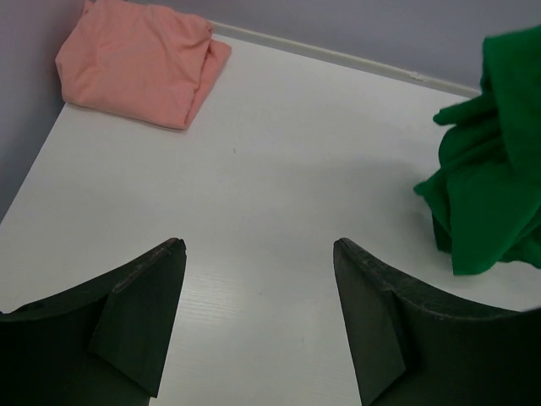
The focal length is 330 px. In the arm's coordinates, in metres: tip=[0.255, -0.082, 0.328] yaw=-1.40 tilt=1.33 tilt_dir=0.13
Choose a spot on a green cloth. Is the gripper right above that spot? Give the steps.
Green cloth: at (482, 196)
Spot straight below the gripper: (230, 322)
Gap right in the picture ≈ 0.252 m
Gap up in the picture ≈ 0.109 m
Picture right, in the arm's axes = (cos(yaw), sin(yaw)) = (cos(-1.40), sin(-1.40)) = (0.170, -0.985)
Picture up, in the arm's axes = (-sin(yaw), cos(yaw)) = (0.985, 0.170)
Move = gap right · picture right + gap up · picture up = 0.252 · (0.170, -0.985) + 0.109 · (0.985, 0.170) = (0.150, -0.230) m
Target = tip + move = (0.255, -0.082) + (0.150, -0.230) = (0.405, -0.312) m
Distance to move = √(0.150² + (-0.230)²) = 0.275 m
Lined up (within 0.02 m)? 0.275 ≥ 0.02, so no
